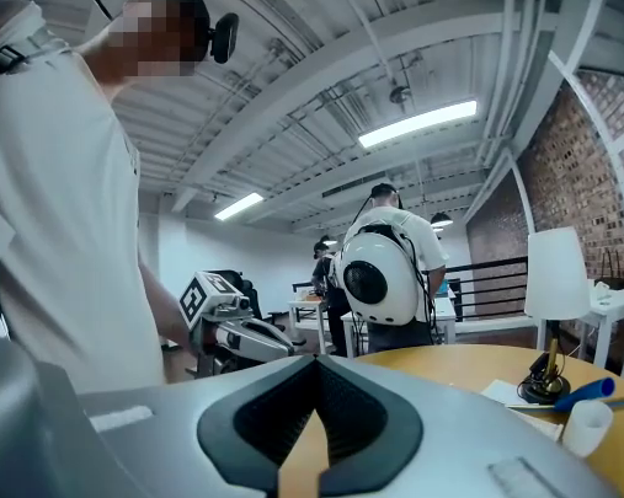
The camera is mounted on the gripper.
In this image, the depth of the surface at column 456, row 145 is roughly 2.092 metres.
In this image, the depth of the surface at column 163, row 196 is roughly 3.239 metres.
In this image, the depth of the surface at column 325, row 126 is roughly 2.348 metres.
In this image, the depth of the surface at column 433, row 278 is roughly 0.842 metres.
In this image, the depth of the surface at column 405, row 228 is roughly 0.859 metres.
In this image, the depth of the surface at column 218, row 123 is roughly 2.118 metres.
